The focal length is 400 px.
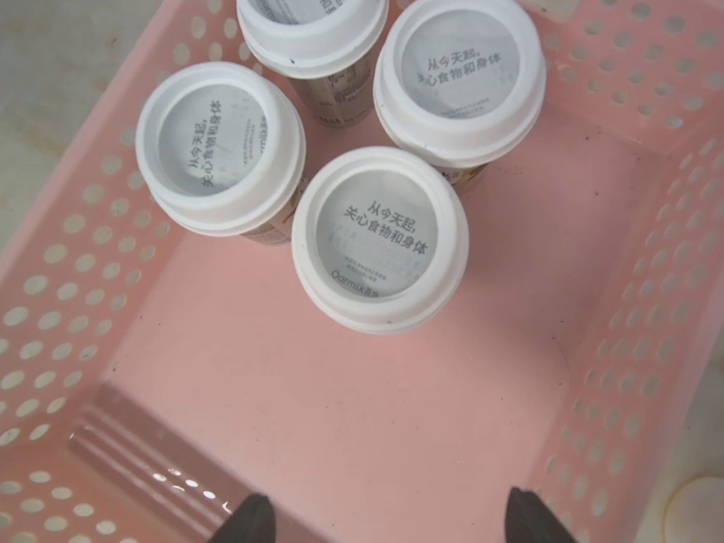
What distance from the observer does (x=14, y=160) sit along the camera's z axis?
0.28 meters

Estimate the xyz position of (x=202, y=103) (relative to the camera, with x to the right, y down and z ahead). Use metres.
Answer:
(-0.069, -0.069, 0.180)

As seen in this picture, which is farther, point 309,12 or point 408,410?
point 408,410

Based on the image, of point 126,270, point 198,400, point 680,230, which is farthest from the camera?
point 198,400

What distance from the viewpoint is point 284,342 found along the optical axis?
22.9 cm

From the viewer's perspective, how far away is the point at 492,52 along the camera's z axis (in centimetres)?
16.0

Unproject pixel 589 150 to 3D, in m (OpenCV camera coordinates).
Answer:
(0.132, -0.065, 0.219)

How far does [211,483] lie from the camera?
0.732ft

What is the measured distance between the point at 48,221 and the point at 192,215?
0.193 feet

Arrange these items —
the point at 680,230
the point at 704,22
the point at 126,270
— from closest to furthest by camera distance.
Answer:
the point at 704,22 → the point at 680,230 → the point at 126,270

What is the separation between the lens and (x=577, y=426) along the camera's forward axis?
17.5 centimetres

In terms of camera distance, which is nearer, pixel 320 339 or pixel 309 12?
pixel 309 12

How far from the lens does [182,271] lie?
24.1cm

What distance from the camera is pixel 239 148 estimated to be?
0.17 metres

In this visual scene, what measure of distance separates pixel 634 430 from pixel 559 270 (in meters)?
0.09

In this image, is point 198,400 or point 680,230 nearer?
point 680,230

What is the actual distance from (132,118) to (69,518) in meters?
0.17

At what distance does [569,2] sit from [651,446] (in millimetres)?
185

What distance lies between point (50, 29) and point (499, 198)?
1.081 ft

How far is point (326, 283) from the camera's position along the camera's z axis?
5.86 inches

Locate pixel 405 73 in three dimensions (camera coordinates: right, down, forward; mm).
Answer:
(18, -75, 161)

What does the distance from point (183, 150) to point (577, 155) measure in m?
0.21

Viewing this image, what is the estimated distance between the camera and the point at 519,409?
0.20 m
